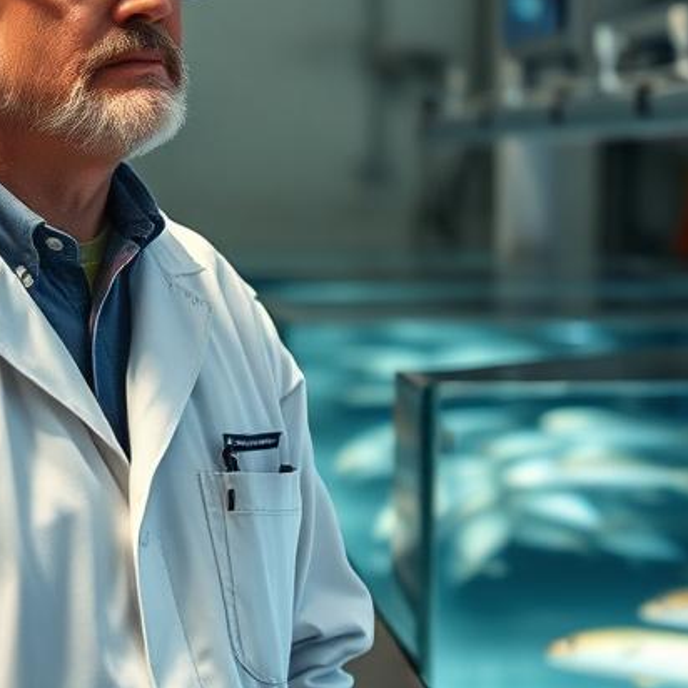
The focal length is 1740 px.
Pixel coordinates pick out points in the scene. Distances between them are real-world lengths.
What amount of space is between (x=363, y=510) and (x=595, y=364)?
51cm

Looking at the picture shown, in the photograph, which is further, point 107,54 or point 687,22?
point 687,22

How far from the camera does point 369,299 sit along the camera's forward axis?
17.0 ft

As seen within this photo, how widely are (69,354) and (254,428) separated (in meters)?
0.20

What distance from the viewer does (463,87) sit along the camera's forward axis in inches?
314

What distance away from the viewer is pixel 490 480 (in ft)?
9.56

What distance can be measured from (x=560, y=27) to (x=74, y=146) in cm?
560

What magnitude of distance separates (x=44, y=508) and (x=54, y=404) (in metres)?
0.08

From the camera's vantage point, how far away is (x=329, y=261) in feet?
24.7

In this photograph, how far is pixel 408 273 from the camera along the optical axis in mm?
6704

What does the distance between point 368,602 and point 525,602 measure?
119 centimetres

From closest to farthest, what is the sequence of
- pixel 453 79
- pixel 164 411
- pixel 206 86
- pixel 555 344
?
1. pixel 164 411
2. pixel 555 344
3. pixel 453 79
4. pixel 206 86

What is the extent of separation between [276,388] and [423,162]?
27.0 feet

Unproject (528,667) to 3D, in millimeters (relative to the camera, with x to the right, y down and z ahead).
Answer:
(279, 489, 2634)

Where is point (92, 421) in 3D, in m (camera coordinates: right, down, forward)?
(-0.19, 0.06, 1.31)

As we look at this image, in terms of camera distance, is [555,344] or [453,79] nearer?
[555,344]

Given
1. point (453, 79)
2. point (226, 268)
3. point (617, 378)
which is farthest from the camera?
point (453, 79)

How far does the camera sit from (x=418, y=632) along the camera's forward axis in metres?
2.73

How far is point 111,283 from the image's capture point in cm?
143

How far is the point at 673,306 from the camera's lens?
5.38m

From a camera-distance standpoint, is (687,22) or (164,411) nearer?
(164,411)

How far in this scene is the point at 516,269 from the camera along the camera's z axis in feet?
24.5

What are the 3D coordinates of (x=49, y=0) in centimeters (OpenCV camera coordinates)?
(-23, -27, 136)
